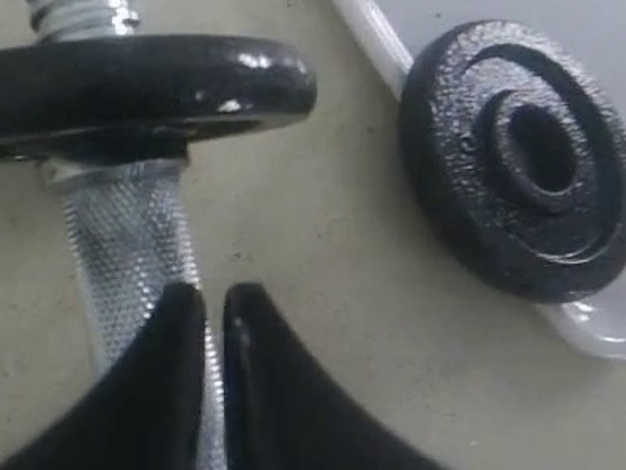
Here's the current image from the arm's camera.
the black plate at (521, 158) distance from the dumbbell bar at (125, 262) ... 14.4 centimetres
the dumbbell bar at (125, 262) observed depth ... 14.9 centimetres
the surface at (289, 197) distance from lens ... 23.5 centimetres
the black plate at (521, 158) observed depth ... 24.8 centimetres
